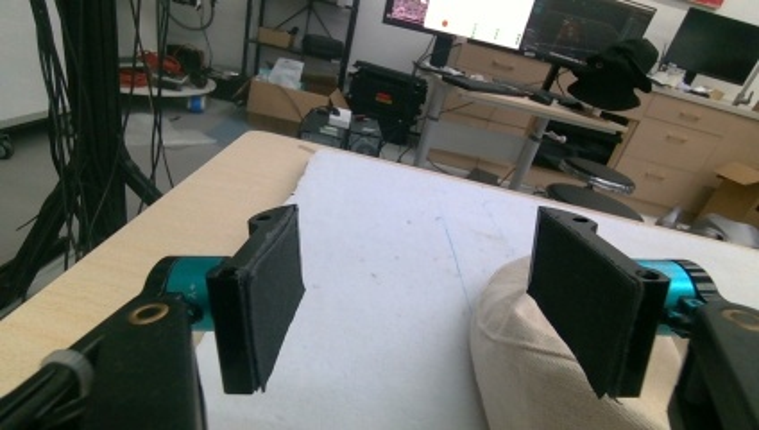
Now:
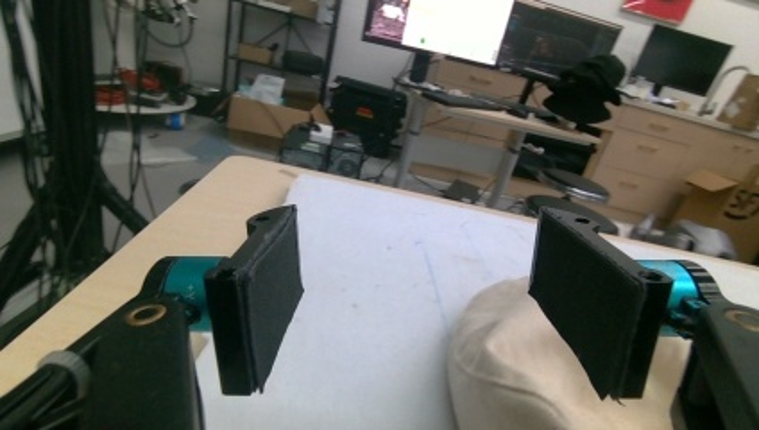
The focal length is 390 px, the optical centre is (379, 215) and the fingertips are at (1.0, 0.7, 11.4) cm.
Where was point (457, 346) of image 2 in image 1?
[480, 316]
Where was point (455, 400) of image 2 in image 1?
[477, 371]
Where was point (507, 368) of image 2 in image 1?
[538, 332]
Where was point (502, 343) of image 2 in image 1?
[532, 308]
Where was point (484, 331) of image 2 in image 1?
[511, 299]
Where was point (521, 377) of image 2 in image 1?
[554, 341]
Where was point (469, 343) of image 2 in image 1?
[495, 311]
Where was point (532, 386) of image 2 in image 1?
[566, 349]
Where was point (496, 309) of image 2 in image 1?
[522, 280]
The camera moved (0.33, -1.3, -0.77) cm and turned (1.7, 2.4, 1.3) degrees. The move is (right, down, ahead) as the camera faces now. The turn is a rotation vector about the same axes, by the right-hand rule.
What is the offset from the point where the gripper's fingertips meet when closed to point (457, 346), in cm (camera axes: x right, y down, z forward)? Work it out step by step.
In image 1: (480, 316)
Lens distortion: small
Without the rotation = (480, 316) rotated by (-1.7, -2.4, -1.3) degrees = (466, 325)
Parallax in y = 325 - 346 = -21 px
Pixels from centre = 325 - 215 = 110 px
Depth = (focal length * move down - pixels from centre * move ahead) / parallax = (390 * (-1.3) - 110 * (-0.77)) / (-21) = (-507 - (-84.7)) / (-21) = -422.3 / (-21) = 20.1 cm
Right of the camera = (x - centre x) * depth / focal length = (457 - 379) * 20.1 / 390 = 4.0 cm
Down from the camera = (y - centre y) * depth / focal length = (346 - 215) * 20.1 / 390 = 6.8 cm
Offset = (right, down, depth) - fingertips = (4.0, 6.8, 20.1) - (1.0, 0.7, 11.4) = (3.0, 6.1, 8.7) cm
Is that point where the fingertips would close? no
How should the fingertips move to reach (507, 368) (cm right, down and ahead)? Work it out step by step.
In image 1: (538, 332)
Lens distortion: small
Without the rotation = (538, 332) rotated by (-1.7, -2.4, -1.3) degrees = (523, 339)
Parallax in y = 339 - 368 = -29 px
Pixels from centre = 339 - 215 = 124 px
Depth = (focal length * move down - pixels from centre * move ahead) / parallax = (390 * (-1.3) - 124 * (-0.77)) / (-29) = (-507 - (-95.48)) / (-29) = -411.52 / (-29) = 14.2 cm
Right of the camera = (x - centre x) * depth / focal length = (507 - 379) * 14.2 / 390 = 4.7 cm
Down from the camera = (y - centre y) * depth / focal length = (368 - 215) * 14.2 / 390 = 5.6 cm
Offset = (right, down, depth) - fingertips = (4.7, 5.6, 14.2) - (1.0, 0.7, 11.4) = (3.7, 4.9, 2.8) cm
Is that point where the fingertips would close? no
